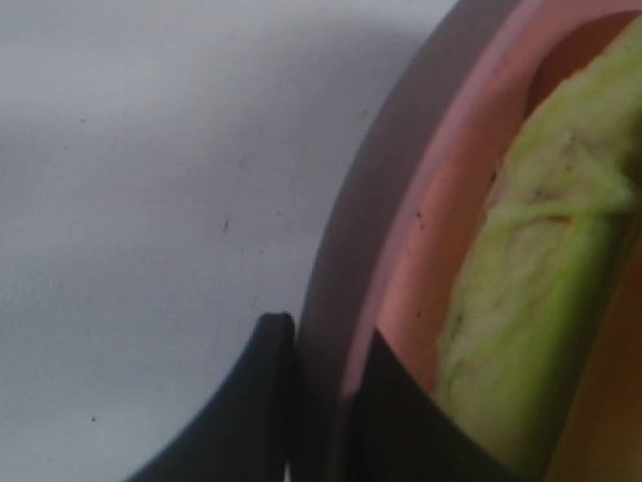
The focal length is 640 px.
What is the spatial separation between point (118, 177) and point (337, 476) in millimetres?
179

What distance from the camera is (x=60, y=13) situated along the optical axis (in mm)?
208

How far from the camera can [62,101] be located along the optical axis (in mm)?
219

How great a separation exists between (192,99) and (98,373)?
0.119 meters

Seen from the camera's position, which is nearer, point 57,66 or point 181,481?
point 181,481

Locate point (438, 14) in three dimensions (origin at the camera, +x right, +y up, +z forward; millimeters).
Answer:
(56, 107, 297)

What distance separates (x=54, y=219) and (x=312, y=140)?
0.370ft

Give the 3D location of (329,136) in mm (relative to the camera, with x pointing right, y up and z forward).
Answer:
(4, 48, 289)

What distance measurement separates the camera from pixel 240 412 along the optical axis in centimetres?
8.4

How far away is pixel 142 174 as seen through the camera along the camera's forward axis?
24.6 cm

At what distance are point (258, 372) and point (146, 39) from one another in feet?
0.558

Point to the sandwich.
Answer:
(540, 294)

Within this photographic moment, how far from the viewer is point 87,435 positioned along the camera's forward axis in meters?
0.276

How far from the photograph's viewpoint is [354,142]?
29.8 cm

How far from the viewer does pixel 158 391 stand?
28.8 centimetres

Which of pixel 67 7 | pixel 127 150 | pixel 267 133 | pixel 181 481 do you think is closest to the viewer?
pixel 181 481

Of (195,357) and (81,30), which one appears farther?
(195,357)

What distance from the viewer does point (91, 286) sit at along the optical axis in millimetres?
251
